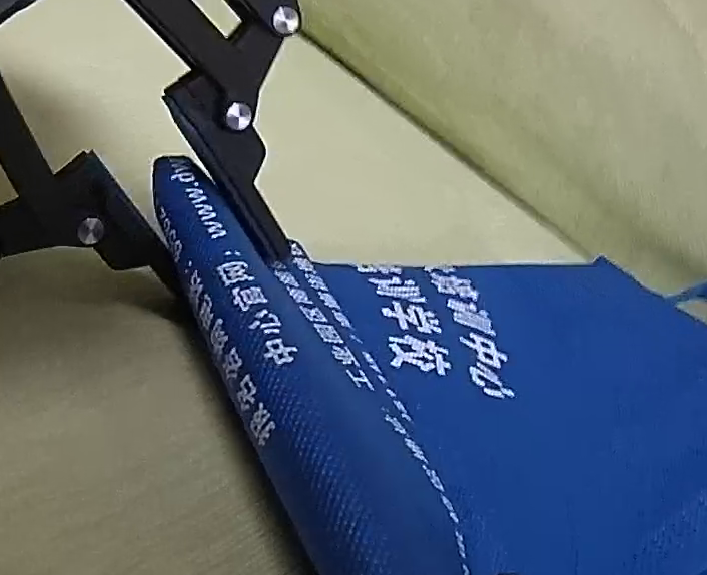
The surface at (598, 503) — depth?
18.1 centimeters
Distance of the surface at (188, 291) from the lens?
18.3 centimeters
Can you measure the surface at (598, 503) to the surface at (188, 291)?
12.0 centimeters
Can you tell how far the surface at (511, 222) is from the camera?
41.7 centimeters
For the log: distance between the surface at (234, 527) and the surface at (202, 430)?
2.9 centimeters
